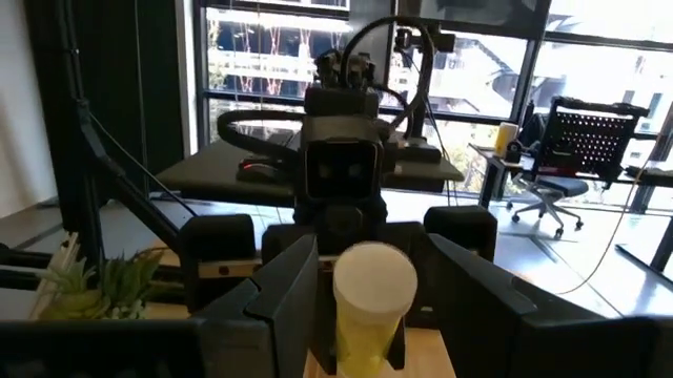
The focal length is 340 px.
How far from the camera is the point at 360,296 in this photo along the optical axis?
3.84 inches

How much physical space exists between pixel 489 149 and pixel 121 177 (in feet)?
7.560

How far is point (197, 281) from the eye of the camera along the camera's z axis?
0.627 feet

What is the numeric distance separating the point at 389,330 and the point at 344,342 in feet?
0.071

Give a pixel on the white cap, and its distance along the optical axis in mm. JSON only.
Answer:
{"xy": [373, 281], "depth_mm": 101}

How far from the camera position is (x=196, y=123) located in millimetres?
3227

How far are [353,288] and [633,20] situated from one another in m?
4.436

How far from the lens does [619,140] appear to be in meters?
1.904

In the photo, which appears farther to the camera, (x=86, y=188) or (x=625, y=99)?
(x=625, y=99)

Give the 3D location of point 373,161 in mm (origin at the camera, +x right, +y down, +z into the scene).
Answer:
(19, -17, 209)

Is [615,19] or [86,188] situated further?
[615,19]

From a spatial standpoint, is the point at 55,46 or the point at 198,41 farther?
the point at 198,41

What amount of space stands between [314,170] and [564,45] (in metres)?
4.021

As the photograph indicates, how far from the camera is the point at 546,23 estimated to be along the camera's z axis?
10.471ft

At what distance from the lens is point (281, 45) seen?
3224 millimetres

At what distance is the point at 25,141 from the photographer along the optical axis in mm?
2473

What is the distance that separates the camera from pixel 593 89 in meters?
3.404

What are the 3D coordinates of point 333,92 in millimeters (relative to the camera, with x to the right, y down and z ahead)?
(-7, -72, 255)
